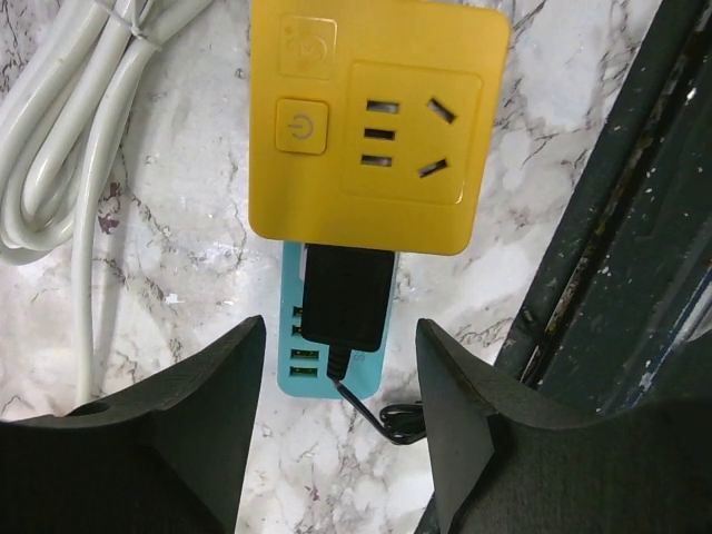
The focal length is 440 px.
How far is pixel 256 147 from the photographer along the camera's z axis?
0.345 feet

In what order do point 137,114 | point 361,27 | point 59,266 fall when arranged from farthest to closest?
point 59,266 → point 137,114 → point 361,27

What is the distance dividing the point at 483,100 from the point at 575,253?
6.22 inches

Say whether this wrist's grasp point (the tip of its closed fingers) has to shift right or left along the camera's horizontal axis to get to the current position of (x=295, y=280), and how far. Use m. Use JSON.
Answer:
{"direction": "left", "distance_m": 0.020}

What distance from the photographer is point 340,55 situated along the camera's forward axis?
0.321 ft

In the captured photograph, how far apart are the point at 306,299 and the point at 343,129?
0.053m

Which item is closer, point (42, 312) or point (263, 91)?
point (263, 91)

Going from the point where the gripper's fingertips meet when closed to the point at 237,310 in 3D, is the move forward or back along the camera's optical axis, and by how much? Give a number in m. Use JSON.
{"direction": "forward", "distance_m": 0.073}

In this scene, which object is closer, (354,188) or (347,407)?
(354,188)

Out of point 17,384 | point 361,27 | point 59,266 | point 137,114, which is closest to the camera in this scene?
point 361,27

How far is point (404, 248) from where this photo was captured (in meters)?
0.115

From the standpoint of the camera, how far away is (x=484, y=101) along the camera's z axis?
102 millimetres

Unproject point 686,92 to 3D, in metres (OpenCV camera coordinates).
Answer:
(0.149, -0.082, 0.196)

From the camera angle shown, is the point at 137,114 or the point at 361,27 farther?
the point at 137,114

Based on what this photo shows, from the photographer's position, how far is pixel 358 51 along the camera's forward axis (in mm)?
98

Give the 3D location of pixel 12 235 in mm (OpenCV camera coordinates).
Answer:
(-127, -14, 158)

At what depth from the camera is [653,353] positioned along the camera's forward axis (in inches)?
9.82

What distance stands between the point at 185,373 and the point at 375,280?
59 mm

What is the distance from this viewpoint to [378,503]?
0.931 feet

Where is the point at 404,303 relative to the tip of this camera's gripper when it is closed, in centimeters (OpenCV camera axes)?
(3.0, -0.3, 7.8)

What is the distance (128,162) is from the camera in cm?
19.1

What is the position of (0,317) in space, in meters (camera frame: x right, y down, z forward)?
(-0.180, 0.023, 0.216)

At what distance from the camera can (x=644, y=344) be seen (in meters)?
0.247

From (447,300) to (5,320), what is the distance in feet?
0.737

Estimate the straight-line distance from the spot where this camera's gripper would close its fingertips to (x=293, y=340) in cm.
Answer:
5.4

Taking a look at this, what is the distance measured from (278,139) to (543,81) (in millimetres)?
141

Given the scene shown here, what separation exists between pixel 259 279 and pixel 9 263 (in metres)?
0.099
